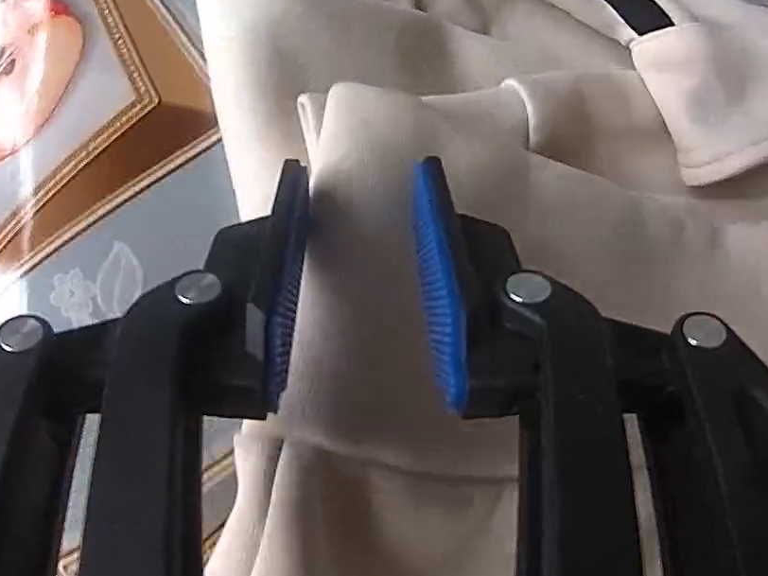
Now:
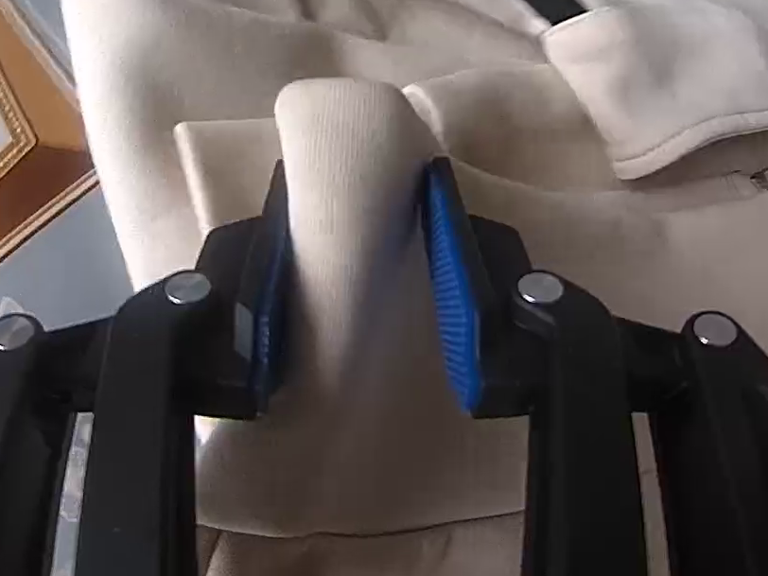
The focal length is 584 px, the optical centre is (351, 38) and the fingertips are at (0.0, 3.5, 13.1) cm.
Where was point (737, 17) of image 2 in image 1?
out of view
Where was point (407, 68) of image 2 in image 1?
[506, 63]
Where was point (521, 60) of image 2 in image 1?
[610, 64]
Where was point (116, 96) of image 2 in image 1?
[243, 66]
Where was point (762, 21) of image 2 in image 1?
out of view
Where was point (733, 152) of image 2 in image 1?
out of view
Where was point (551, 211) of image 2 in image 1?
[623, 209]
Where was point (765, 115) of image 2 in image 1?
out of view
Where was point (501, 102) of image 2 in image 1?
[585, 103]
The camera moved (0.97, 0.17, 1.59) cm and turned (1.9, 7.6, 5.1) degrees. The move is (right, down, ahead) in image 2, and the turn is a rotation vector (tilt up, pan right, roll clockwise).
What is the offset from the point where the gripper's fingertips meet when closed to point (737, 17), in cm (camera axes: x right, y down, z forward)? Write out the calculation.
Same point in image 1: out of view, so can't triangulate
Estimated depth ≈ 21.3 cm
Right of the camera ≈ 16.7 cm
Down from the camera ≈ -0.9 cm
Offset = (right, down, depth) − fingertips = (16.7, -0.9, 21.3) − (0.0, 3.5, 13.1) = (16.7, -4.4, 8.2) cm
Between the fingers? no
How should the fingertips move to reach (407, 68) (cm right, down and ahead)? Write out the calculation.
Same point in image 1: (506, 63)
Lens distortion: too large to triangulate
Estimated depth ≈ 18.1 cm
Right of the camera = (x − centre x) × depth ÷ focal length = (407 − 351) × 18.1 ÷ 584 = 1.7 cm
Down from the camera = (y − centre y) × depth ÷ focal length = (68 − 38) × 18.1 ÷ 584 = 0.9 cm
Offset = (right, down, depth) − fingertips = (1.7, 0.9, 18.1) − (0.0, 3.5, 13.1) = (1.7, -2.6, 5.0) cm
Between the fingers? no
